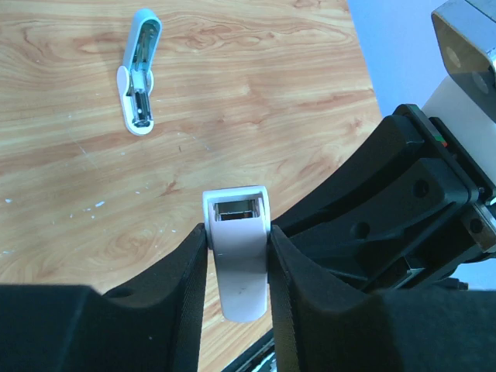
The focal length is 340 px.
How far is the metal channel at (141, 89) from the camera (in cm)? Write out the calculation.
True size ≈ 9.6 cm
Opposite edges: (139, 127), (146, 22)
Size in pixels = sqrt((146 - 139)^2 + (127 - 22)^2) = 105 px
Distance from the camera = focal length * true size / size in pixels = 340 * 9.6 / 105 = 31.1 cm
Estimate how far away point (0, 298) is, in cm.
3.4
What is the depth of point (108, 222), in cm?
30.8
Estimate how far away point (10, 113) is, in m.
0.271
